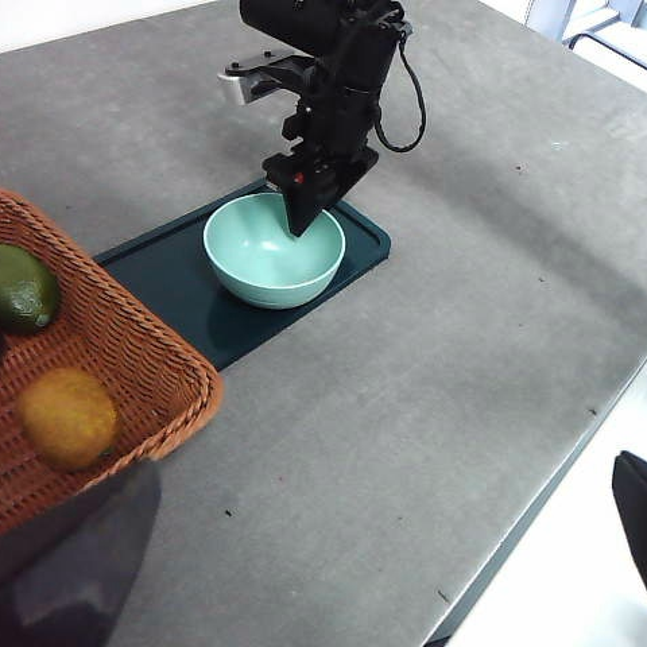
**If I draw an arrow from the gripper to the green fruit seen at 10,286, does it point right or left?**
Left

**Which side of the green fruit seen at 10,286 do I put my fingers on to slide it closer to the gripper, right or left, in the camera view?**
Left

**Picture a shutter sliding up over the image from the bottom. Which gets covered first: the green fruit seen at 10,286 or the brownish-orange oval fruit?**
The brownish-orange oval fruit

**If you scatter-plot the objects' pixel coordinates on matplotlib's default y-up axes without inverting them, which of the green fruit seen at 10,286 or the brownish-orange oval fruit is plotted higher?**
The brownish-orange oval fruit

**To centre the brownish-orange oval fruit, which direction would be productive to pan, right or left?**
Left

